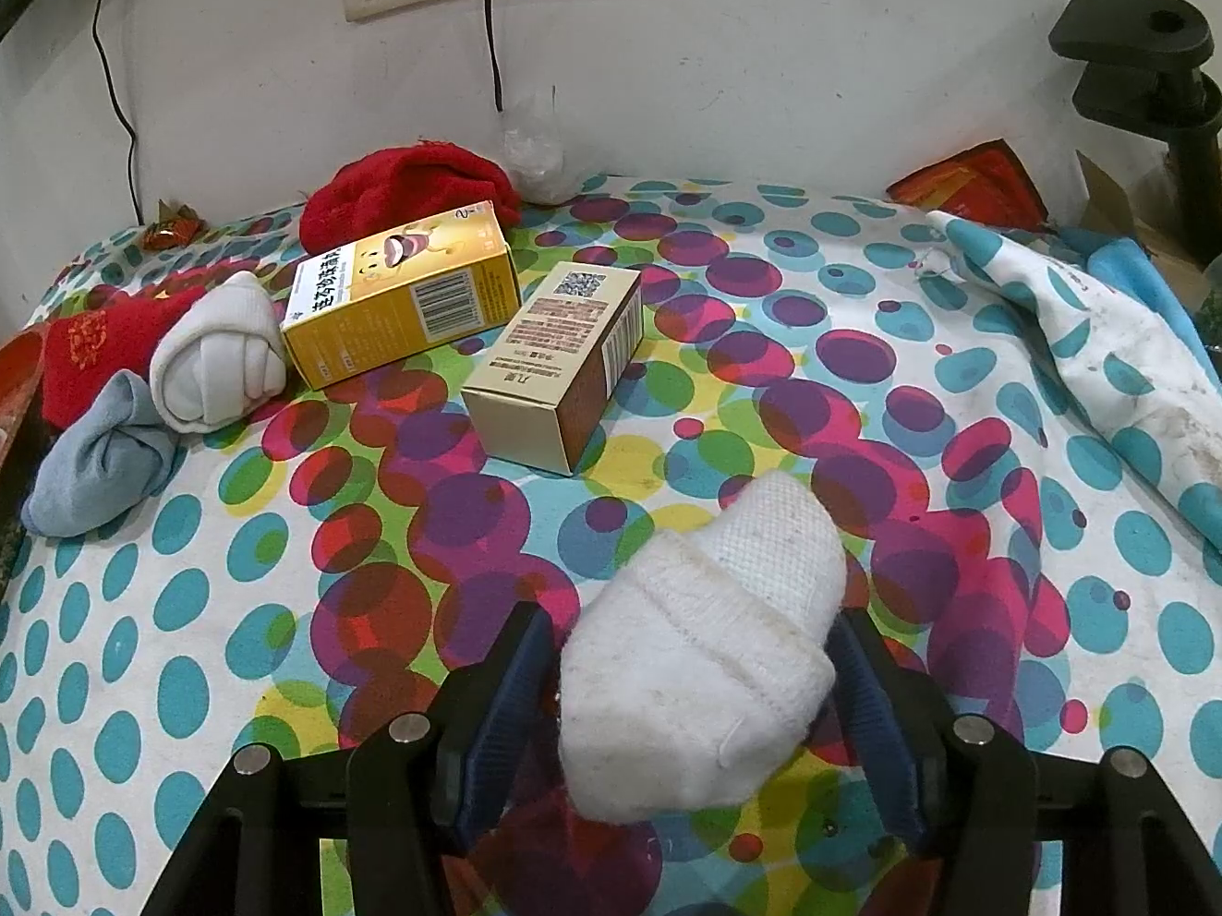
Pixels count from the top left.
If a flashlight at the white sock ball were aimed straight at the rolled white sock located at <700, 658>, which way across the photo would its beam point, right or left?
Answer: right
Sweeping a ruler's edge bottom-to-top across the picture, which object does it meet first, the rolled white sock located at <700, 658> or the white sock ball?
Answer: the rolled white sock
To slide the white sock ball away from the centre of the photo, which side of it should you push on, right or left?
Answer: right
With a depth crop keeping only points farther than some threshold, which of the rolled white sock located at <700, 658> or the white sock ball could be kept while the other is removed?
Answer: the white sock ball
